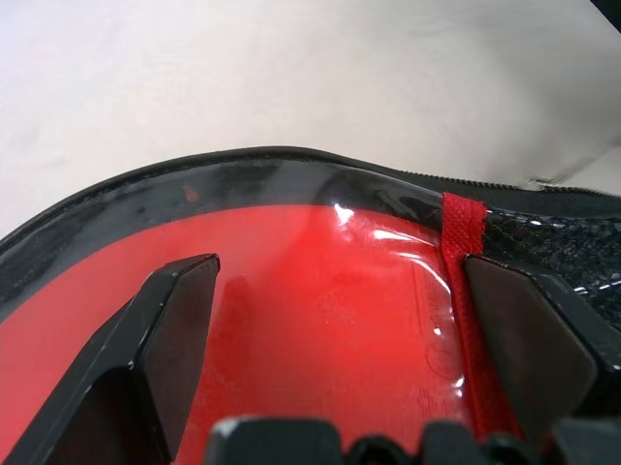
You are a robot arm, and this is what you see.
How far back from the lens is the surface at <496, 161>? Measure in millimeters. Return JSON. Answer: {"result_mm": 140}
Any idea how far the surface at <196, 205> is from the surface at <194, 87>? Measure in millimeters. Return JSON. Answer: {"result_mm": 93}
At what distance from the camera does the surface at <448, 125> appear? Measure in millimeters. Return JSON. Answer: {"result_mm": 153}
Where along the depth axis is the surface at <196, 205>, counting from the camera? Measure in millimeters. Return JSON. Answer: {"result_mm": 122}
If I drew a straight line from the surface at <496, 161> to the surface at <598, 28>, how long would it be? Measure in millimeters. Return JSON. Answer: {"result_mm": 105}
Camera-to-surface at <609, 110> range? Measure in millimeters. Return JSON. Answer: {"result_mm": 148}
350 mm — is the surface at <194, 87> closer than that to the camera? Return JSON. Answer: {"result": true}
